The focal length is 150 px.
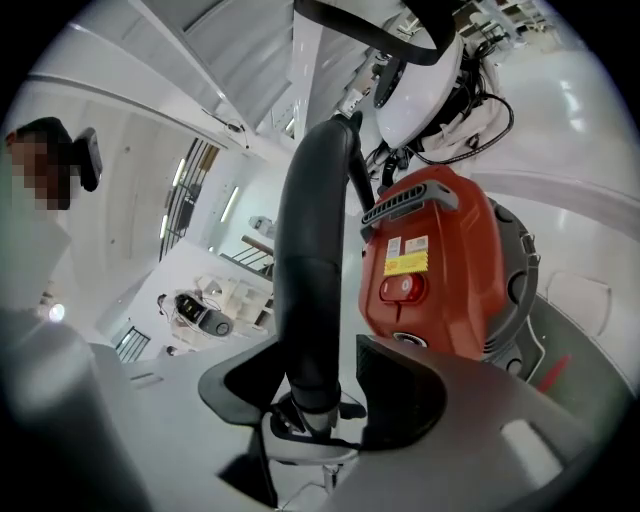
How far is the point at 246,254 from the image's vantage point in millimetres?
3982

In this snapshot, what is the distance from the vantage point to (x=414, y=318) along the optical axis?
0.449ft

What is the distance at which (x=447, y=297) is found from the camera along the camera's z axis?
4.50 inches

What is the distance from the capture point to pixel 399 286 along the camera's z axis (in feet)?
0.516

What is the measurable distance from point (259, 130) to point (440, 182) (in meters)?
1.330

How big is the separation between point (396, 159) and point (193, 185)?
4.784 meters

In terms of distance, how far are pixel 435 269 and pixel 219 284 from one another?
3151mm

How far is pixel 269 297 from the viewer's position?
2723 mm

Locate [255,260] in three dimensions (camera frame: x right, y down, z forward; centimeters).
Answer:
(-180.7, 5.1, 403.3)

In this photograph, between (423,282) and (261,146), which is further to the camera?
(261,146)

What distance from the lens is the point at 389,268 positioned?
0.621ft

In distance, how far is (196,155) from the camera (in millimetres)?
2797

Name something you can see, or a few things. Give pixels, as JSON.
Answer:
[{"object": "dark grey tube", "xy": [312, 250]}]

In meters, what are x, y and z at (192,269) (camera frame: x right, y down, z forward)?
(-2.394, 0.202, 2.344)

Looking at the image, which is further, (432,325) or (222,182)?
(222,182)

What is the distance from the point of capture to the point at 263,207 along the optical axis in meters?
4.118

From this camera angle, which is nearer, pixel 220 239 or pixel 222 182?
pixel 222 182

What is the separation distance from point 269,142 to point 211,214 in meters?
3.679
